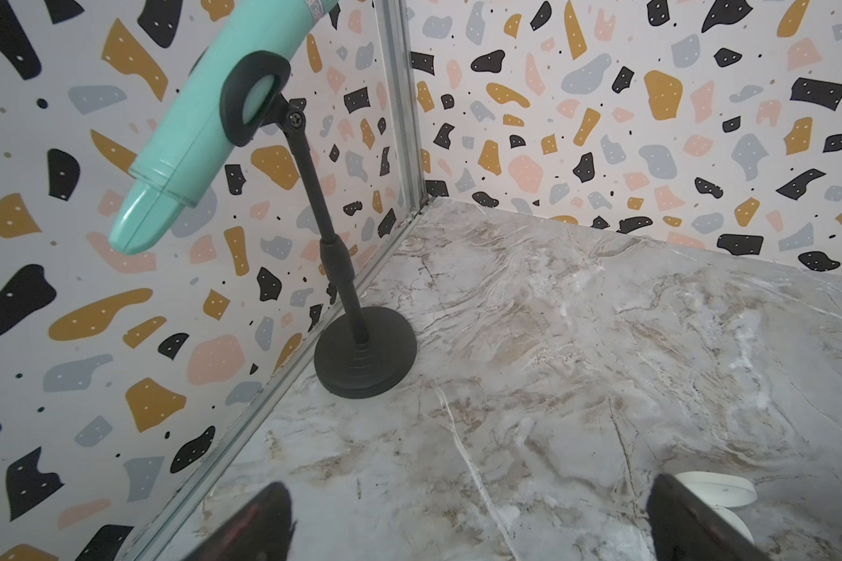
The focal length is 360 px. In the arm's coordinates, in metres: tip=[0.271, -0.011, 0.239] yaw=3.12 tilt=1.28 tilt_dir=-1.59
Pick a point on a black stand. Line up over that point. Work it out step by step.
Black stand: at (365, 354)
Where the gripper would land: below the picture
Gap right in the picture ≈ -0.113 m
Gap up in the picture ≈ 0.208 m
Picture right, in the arm's axes = (cos(yaw), sin(yaw)) = (cos(3.12), sin(3.12)) = (-1.000, 0.022)
Picture up, in the arm's axes = (-sin(yaw), cos(yaw)) = (-0.022, -1.000)
Move = gap right · picture right + gap up · picture up = -0.113 · (-1.000, 0.022) + 0.208 · (-0.022, -1.000) = (0.108, -0.210) m
Goal = tip + move = (0.271, -0.011) + (0.108, -0.210) = (0.379, -0.221) m
Distance to move = √(0.108² + (-0.210)²) = 0.236 m
Lined up to begin with (within 0.02 m)? 0.236 ≥ 0.02, so no
